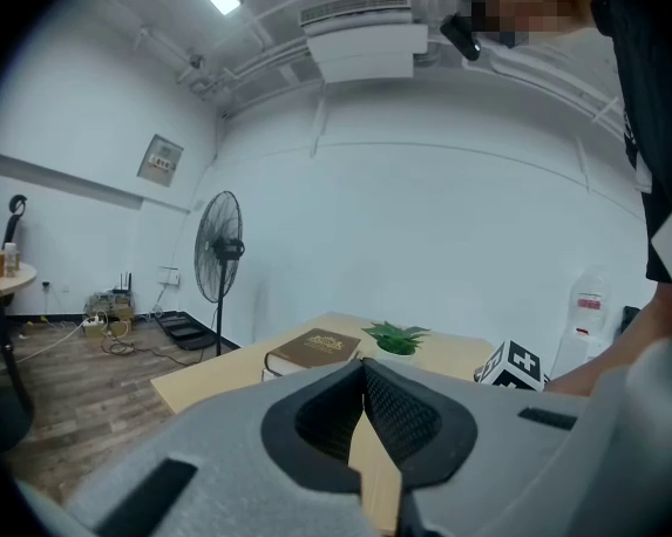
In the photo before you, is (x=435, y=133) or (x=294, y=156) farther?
(x=294, y=156)

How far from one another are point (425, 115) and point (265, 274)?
1982mm

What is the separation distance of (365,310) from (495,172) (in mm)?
1431

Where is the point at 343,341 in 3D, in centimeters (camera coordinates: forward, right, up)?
(46.8, 1.7, -20.3)

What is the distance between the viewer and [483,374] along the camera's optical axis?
17.2 cm

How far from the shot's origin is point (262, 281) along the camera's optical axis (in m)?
1.552

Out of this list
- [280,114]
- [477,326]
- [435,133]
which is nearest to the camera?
[477,326]

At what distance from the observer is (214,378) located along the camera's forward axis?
1.038 feet

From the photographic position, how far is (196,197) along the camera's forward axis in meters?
2.094

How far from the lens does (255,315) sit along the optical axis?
1.563 meters

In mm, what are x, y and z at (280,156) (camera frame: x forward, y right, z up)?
(1602, -570, 1123)

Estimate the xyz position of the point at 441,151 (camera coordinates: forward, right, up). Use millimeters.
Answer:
(1078, 786, 908)

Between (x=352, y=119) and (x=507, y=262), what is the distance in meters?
1.754

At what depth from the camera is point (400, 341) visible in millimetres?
412

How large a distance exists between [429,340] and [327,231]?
3.337 feet

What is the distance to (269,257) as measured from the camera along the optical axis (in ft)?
5.053

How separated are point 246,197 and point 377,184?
132.9 centimetres

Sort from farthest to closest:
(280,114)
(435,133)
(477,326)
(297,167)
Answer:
(280,114) > (297,167) > (435,133) > (477,326)

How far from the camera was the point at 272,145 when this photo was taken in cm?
166.2

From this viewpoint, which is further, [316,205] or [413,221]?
[316,205]

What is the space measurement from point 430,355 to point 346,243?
3.044ft

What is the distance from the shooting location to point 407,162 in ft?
3.831
